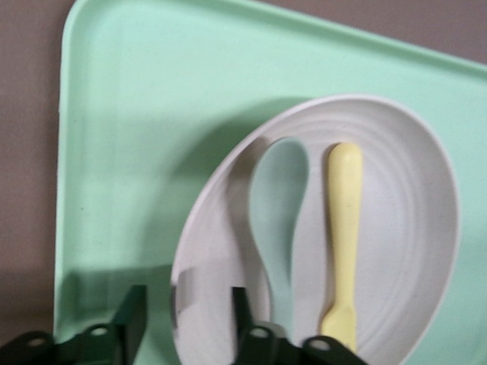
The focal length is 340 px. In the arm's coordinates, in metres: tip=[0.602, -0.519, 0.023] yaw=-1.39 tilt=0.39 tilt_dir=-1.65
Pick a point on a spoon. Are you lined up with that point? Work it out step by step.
Spoon: pixel (279, 178)
Where the gripper would land: (183, 311)
Offset right in the picture: about 0.046 m
Offset up in the picture: about 0.066 m
Picture right, in the arm's axes = (cos(yaw), sin(yaw)) = (cos(-1.39), sin(-1.39)) = (0.180, -0.984)
Picture up, in the arm's axes = (-sin(yaw), cos(yaw)) = (0.984, 0.180)
Move = offset right * picture right + offset up * picture up = 0.046 * (0.180, -0.984) + 0.066 * (0.984, 0.180) = (0.073, -0.033) m
Target = tip + move = (0.602, -0.519) + (0.073, -0.033) = (0.675, -0.552) m
Distance to move = sqrt(0.073^2 + (-0.033)^2) = 0.080 m
Lined up (within 0.02 m)? 0.080 >= 0.02, so no
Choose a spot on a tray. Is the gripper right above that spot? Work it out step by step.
Tray: pixel (176, 67)
Where the gripper would land: (183, 311)
Offset right in the picture: about 0.003 m
Offset up in the picture: about 0.118 m
Picture right, in the arm's axes = (cos(yaw), sin(yaw)) = (cos(-1.39), sin(-1.39)) = (0.180, -0.984)
Picture up, in the arm's axes = (-sin(yaw), cos(yaw)) = (0.984, 0.180)
Move = offset right * picture right + offset up * picture up = 0.003 * (0.180, -0.984) + 0.118 * (0.984, 0.180) = (0.117, 0.018) m
Target = tip + move = (0.602, -0.519) + (0.117, 0.018) = (0.719, -0.501) m
Distance to move = sqrt(0.117^2 + 0.018^2) = 0.118 m
Lined up (within 0.02 m)? 0.118 >= 0.02, so no
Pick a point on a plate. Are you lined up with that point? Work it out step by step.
Plate: pixel (410, 213)
Where the gripper would land: (183, 311)
Offset right in the picture: about 0.158 m
Offset up in the picture: about 0.032 m
Picture right, in the arm's axes = (cos(yaw), sin(yaw)) = (cos(-1.39), sin(-1.39)) = (0.180, -0.984)
Picture up, in the arm's axes = (-sin(yaw), cos(yaw)) = (0.984, 0.180)
Move = offset right * picture right + offset up * picture up = 0.158 * (0.180, -0.984) + 0.032 * (0.984, 0.180) = (0.060, -0.150) m
Target = tip + move = (0.602, -0.519) + (0.060, -0.150) = (0.662, -0.669) m
Distance to move = sqrt(0.060^2 + (-0.150)^2) = 0.162 m
Lined up (within 0.02 m)? 0.162 >= 0.02, so no
